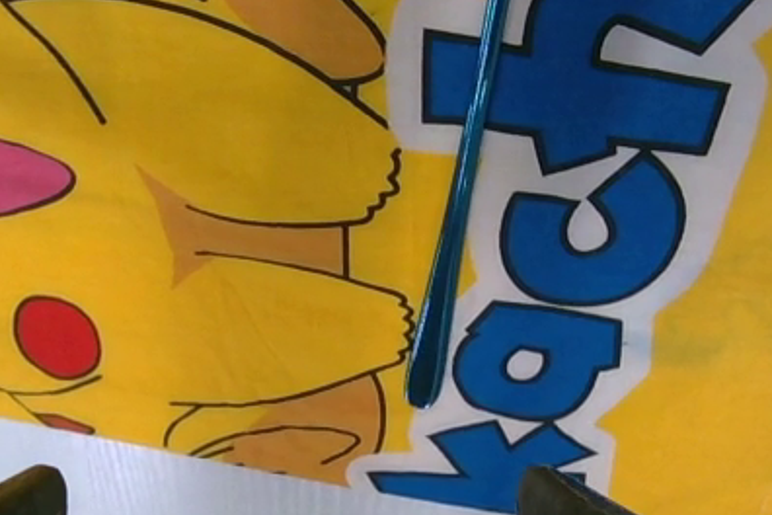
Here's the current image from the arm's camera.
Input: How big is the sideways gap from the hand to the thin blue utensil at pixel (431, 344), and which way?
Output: right by 41 mm
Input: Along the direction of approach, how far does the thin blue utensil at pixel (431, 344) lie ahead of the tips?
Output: 71 mm
